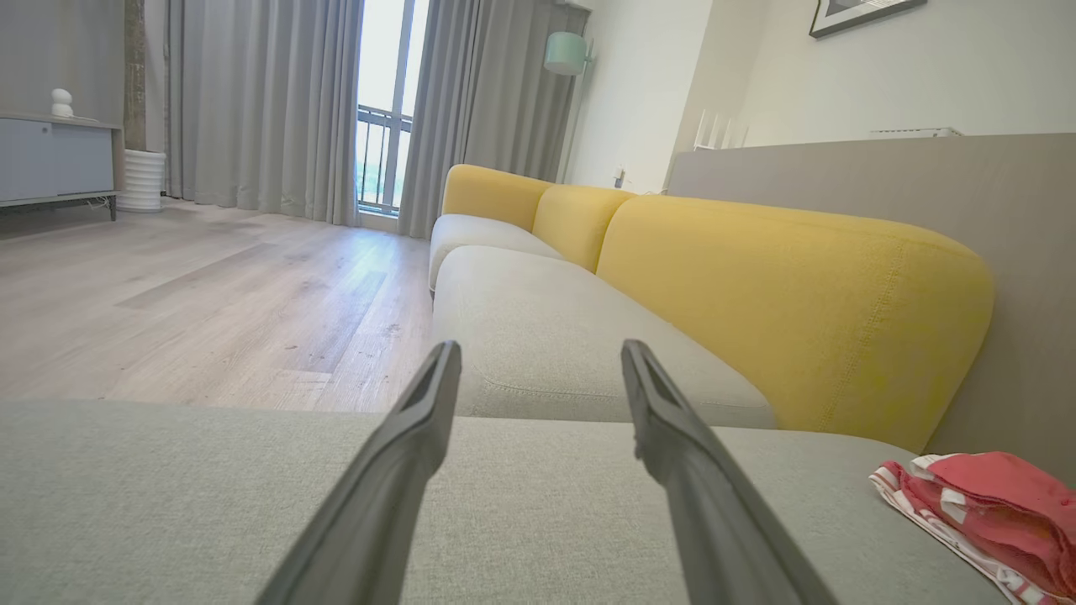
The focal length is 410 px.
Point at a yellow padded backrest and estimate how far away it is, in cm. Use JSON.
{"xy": [838, 303], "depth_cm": 68.0}
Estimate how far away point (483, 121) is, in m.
3.34
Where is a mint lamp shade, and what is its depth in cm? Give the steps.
Pixel: (566, 47)
Opposite edges: (545, 51), (586, 55)
Span in pixels = sqrt((586 - 545)^2 + (55 - 51)^2) = 41 px
Actual span: about 28.5 cm
Distance = focal length * actual span / span in pixels = 410 * 28.5 / 41 = 285.0 cm
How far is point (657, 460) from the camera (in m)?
0.08
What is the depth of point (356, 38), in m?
2.96
